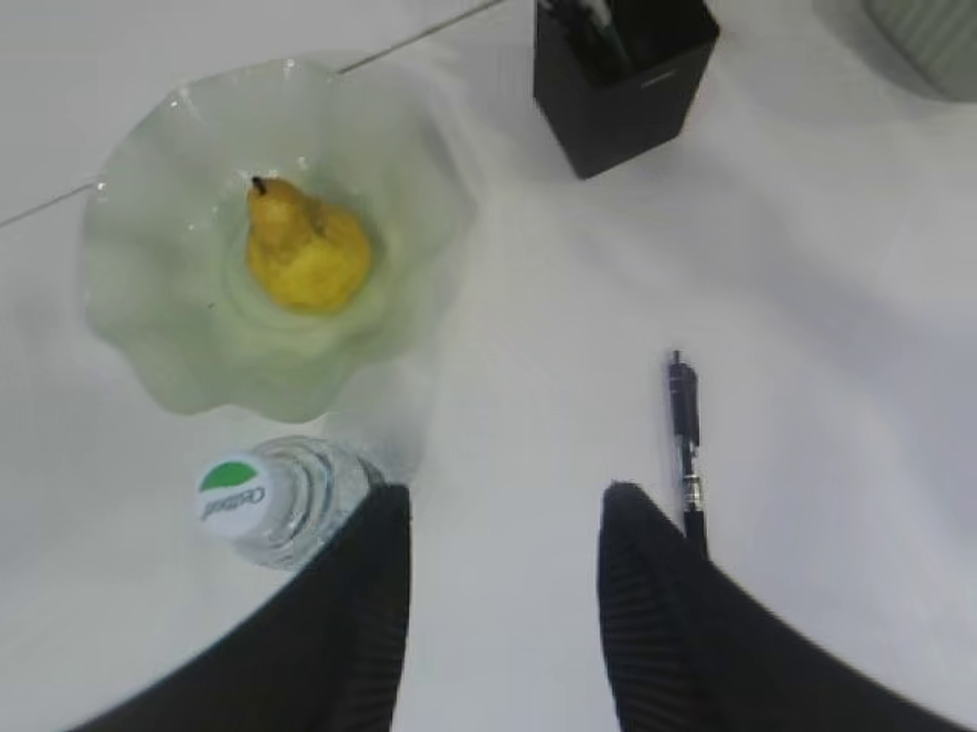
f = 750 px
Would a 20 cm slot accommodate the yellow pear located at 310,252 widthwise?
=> yes
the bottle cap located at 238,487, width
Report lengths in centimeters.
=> 3 cm
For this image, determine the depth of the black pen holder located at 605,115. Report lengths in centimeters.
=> It's about 41 cm away.
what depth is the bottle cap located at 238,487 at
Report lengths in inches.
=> The camera is 11 in from the bottle cap located at 238,487.
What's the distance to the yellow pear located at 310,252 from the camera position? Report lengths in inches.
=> 16 in or so.
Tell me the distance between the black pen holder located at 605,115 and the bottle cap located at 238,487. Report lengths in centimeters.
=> Approximately 27 cm.
